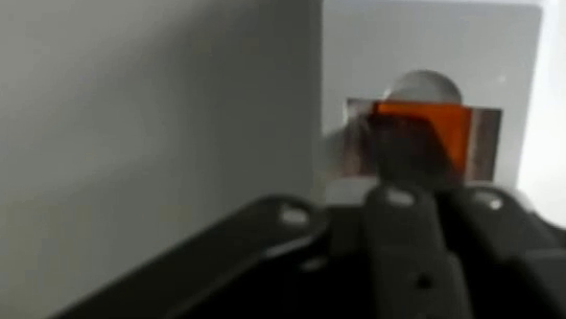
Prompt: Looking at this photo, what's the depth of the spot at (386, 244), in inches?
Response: 4.4 in

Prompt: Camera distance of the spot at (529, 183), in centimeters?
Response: 22.9 cm

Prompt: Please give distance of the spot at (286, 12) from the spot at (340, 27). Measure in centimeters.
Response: 4.5 cm

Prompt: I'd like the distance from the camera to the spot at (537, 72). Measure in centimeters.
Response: 17.1 cm

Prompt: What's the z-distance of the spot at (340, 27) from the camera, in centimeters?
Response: 16.9 cm

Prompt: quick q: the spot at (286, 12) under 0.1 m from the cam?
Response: no

